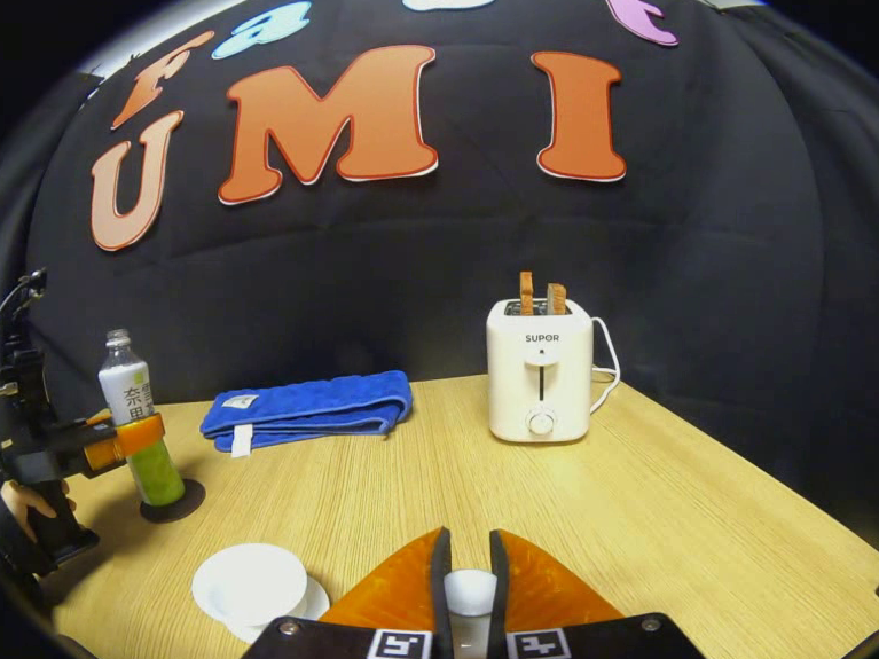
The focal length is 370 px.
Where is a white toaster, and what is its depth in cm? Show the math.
Position in the image: (540, 346)
Endpoints: (488, 370), (591, 370)
Span in pixels = 591 - 488 = 103 px
Real span ≈ 12.3 cm
Depth = focal length · real span / span in pixels = 370 · 12.3 / 103 = 44.2 cm
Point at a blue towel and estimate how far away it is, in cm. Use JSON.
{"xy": [347, 403], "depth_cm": 54.4}
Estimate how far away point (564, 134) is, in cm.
50.2
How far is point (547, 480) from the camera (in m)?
0.369
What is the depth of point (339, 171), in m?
0.504
